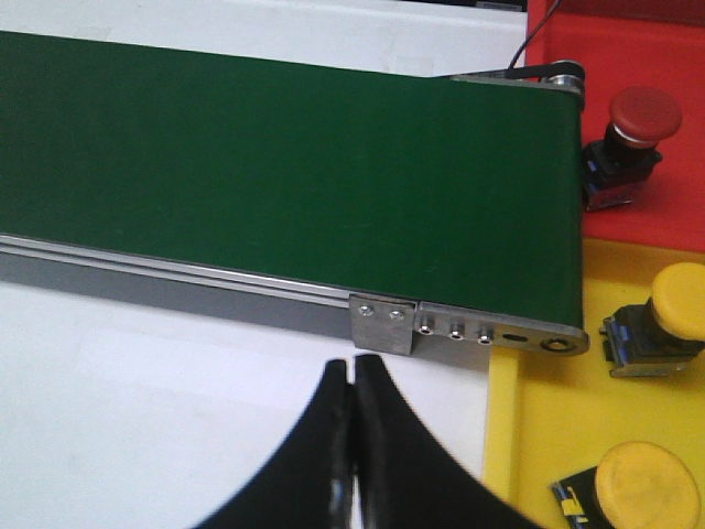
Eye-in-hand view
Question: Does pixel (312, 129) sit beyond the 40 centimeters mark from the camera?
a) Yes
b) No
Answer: b

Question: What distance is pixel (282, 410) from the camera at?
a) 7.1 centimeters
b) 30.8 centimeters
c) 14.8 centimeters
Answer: b

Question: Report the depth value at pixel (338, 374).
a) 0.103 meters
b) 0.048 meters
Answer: a

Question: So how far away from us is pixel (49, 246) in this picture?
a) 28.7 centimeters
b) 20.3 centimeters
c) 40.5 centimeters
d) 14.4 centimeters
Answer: a

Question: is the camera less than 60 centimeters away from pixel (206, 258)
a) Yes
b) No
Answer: a

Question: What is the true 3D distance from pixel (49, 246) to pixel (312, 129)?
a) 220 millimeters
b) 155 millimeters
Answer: b

